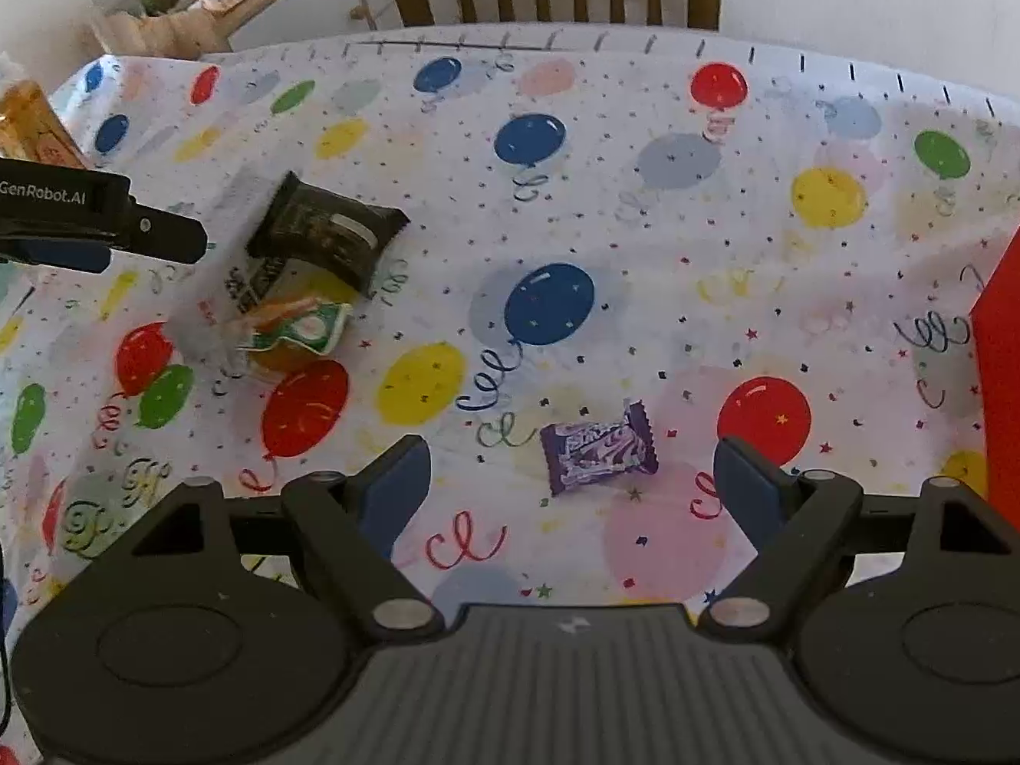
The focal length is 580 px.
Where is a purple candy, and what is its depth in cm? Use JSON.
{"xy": [598, 445], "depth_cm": 21.0}
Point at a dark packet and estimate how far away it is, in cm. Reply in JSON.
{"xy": [326, 231], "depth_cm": 26.0}
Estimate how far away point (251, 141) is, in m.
0.393
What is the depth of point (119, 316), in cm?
27.9
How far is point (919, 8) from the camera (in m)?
0.799
